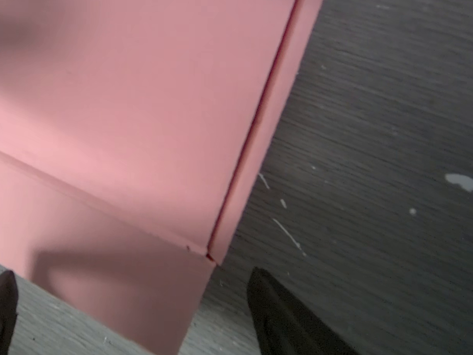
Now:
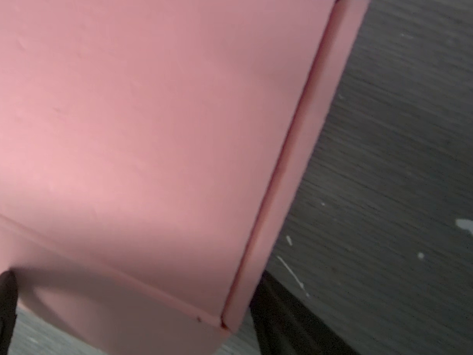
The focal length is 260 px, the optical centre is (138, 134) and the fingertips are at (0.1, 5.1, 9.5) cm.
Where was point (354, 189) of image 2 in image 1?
[342, 152]
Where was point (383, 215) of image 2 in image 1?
[373, 174]
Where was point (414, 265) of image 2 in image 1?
[407, 221]
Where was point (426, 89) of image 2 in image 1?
[405, 54]
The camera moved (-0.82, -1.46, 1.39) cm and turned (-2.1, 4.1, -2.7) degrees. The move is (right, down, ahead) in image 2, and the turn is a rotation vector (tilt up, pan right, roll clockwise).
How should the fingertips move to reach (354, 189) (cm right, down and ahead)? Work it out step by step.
Match in image 1: (342, 152)
Lens distortion: small
With the camera's turn undone = (342, 152) rotated by (2.1, -4.1, 2.7) degrees = (312, 150)
Parallax in x = 312 - 354 = -42 px
Pixels from centre = 312 - 138 = 174 px
Depth = (focal length * move right - pixels from centre * move ahead) / parallax = (260 * (-0.82) - 174 * 1.39) / (-42) = (-213.2 - 241.86) / (-42) = -455.06 / (-42) = 10.8 cm
Right of the camera = (x - centre x) * depth / focal length = (354 - 138) * 10.8 / 260 = 9.0 cm
Down from the camera = (y - centre y) * depth / focal length = (189 - 134) * 10.8 / 260 = 2.3 cm
Offset = (right, down, depth) - fingertips = (9.0, 2.3, 10.8) - (0.1, 5.1, 9.5) = (8.9, -2.8, 1.3) cm
If I closed now, would that point be between the fingertips? no
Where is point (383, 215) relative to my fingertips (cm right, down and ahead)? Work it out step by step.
Match in image 1: (373, 174)
Lens distortion: small
With the camera's turn undone = (373, 174) rotated by (2.1, -4.1, 2.7) degrees = (338, 172)
Parallax in x = 338 - 383 = -45 px
Pixels from centre = 338 - 138 = 200 px
Depth = (focal length * move right - pixels from centre * move ahead) / parallax = (260 * (-0.82) - 200 * 1.39) / (-45) = (-213.2 - 278) / (-45) = -491.2 / (-45) = 10.9 cm
Right of the camera ~ 10.4 cm
Down from the camera ~ 3.2 cm
Offset = (right, down, depth) - fingertips = (10.4, 3.2, 10.9) - (0.1, 5.1, 9.5) = (10.3, -1.9, 1.4) cm
If I closed now, would that point be between the fingertips? no
